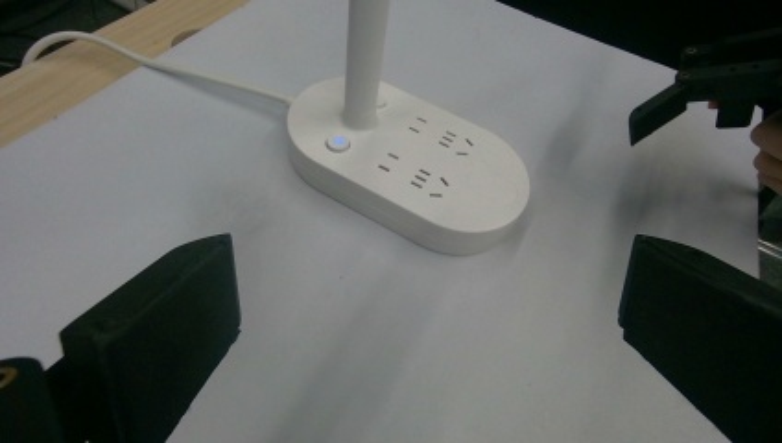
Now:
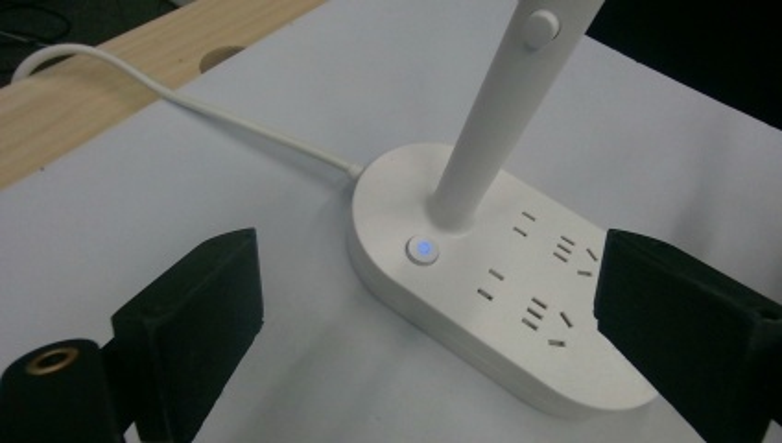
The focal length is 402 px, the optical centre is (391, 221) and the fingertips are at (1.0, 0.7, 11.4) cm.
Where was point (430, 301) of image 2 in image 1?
[343, 173]
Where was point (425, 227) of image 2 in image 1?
[340, 128]
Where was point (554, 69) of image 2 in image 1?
out of view
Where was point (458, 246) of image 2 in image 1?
[365, 139]
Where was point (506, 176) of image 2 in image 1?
[403, 93]
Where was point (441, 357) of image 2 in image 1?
[356, 219]
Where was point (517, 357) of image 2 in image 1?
[406, 204]
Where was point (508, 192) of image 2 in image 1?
[405, 105]
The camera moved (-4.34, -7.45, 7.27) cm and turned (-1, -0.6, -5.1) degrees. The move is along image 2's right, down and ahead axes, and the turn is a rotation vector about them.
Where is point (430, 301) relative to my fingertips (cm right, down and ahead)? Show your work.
Same point in image 1: (343, 173)
Lens distortion: small
With the camera's turn undone = (343, 173) rotated by (1, 0.6, 5.1) degrees = (352, 162)
Shift in y = 162 - 301 = -139 px
Pixels from centre = 162 - 221 = -59 px
Depth = (focal length · move down - pixels from centre · move ahead) / shift = (402 · (-7.45) - (-59) · 7.27) / (-139) = (-2994.9 - (-428.93)) / (-139) = -2565.97 / (-139) = 18.5 cm
Right of the camera = (x - centre x) · depth / focal length = (430 - 391) · 18.5 / 402 = 1.8 cm
Down from the camera = (y - centre y) · depth / focal length = (301 - 221) · 18.5 / 402 = 3.7 cm
Offset = (right, down, depth) - fingertips = (1.8, 3.7, 18.5) - (1.0, 0.7, 11.4) = (0.8, 3.0, 7.1) cm
Is that point where the fingertips would close? no
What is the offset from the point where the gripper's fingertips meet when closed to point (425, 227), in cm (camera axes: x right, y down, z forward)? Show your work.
Same point in image 1: (340, 128)
Lens distortion: small
With the camera's turn undone = (340, 128) rotated by (1, 0.6, 5.1) degrees = (353, 117)
Shift in y = 117 - 227 = -110 px
Pixels from centre = 117 - 221 = -104 px
Depth = (focal length · move down - pixels from centre · move ahead) / shift = (402 · (-7.45) - (-104) · 7.27) / (-110) = (-2994.9 - (-756.08)) / (-110) = -2238.82 / (-110) = 20.4 cm
Right of the camera = (x - centre x) · depth / focal length = (425 - 391) · 20.4 / 402 = 1.7 cm
Down from the camera = (y - centre y) · depth / focal length = (227 - 221) · 20.4 / 402 = 0.3 cm
Offset = (right, down, depth) - fingertips = (1.7, 0.3, 20.4) - (1.0, 0.7, 11.4) = (0.7, -0.4, 9.0) cm
Is that point where the fingertips would close? no
